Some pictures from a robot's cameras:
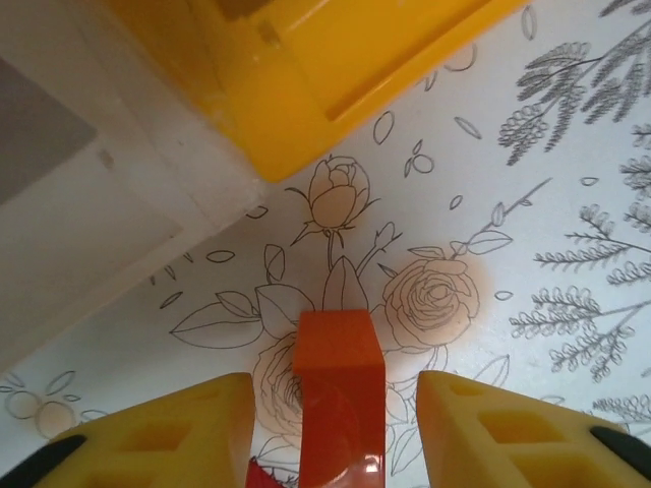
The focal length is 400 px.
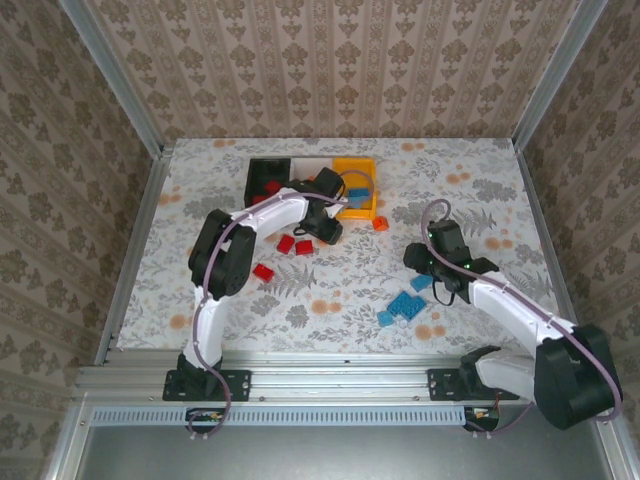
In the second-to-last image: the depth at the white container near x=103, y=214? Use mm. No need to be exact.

Along the camera's viewing axis, the white container near x=103, y=214 is 62 mm out.

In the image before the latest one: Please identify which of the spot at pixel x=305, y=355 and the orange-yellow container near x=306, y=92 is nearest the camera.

Of the two, the spot at pixel x=305, y=355 and the orange-yellow container near x=306, y=92, the one nearest the camera is the orange-yellow container near x=306, y=92.

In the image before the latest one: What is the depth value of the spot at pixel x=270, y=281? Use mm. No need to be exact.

The distance between the lens and the spot at pixel x=270, y=281 is 109 mm.

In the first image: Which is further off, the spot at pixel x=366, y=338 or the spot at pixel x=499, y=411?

Between the spot at pixel x=366, y=338 and the spot at pixel x=499, y=411, the one lying at greater depth is the spot at pixel x=366, y=338.

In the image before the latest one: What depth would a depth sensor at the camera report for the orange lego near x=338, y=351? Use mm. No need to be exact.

The estimated depth of the orange lego near x=338, y=351 from the camera is 88 mm.

